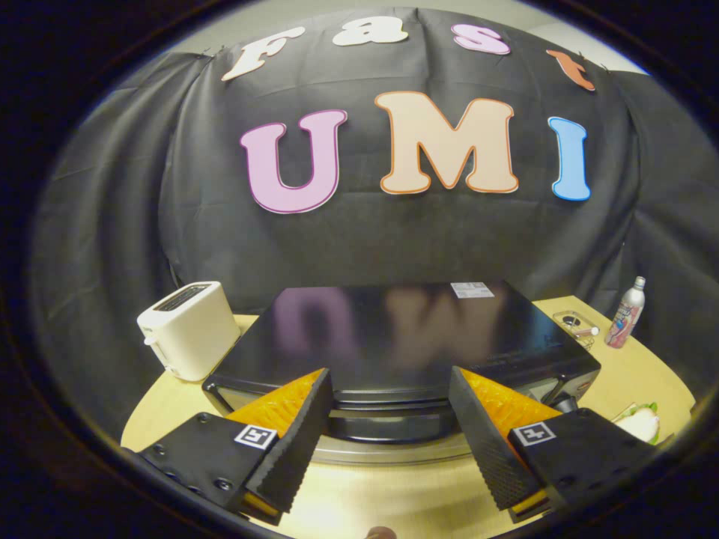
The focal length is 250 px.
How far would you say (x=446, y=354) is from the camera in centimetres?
18.8

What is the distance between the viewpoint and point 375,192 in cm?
58.1

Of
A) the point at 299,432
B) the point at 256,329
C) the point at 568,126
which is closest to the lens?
the point at 299,432

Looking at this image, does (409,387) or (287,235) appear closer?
(409,387)

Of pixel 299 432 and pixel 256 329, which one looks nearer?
pixel 299 432

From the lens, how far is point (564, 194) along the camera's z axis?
50.5cm

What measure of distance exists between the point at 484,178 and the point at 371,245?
1.182 feet

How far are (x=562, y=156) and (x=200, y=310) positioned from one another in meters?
1.027

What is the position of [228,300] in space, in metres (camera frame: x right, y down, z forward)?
(-0.461, 0.116, 0.761)

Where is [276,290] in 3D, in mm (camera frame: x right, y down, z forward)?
(-254, 69, 719)

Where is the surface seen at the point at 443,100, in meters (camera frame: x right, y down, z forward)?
(0.188, -0.504, 0.458)

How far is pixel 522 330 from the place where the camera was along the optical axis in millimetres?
199

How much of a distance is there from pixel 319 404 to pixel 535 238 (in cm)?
72.4

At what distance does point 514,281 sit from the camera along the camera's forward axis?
63.5cm

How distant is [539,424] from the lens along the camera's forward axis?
54 millimetres

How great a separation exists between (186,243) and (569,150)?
1283 millimetres

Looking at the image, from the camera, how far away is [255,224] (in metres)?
0.646

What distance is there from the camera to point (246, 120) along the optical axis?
0.529 meters

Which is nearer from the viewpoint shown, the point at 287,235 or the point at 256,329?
the point at 256,329

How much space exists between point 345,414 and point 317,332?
11.4 centimetres

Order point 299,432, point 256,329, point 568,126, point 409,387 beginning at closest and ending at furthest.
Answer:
point 299,432, point 409,387, point 256,329, point 568,126

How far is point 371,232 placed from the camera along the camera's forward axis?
62.2 cm

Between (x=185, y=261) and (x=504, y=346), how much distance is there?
3.103ft
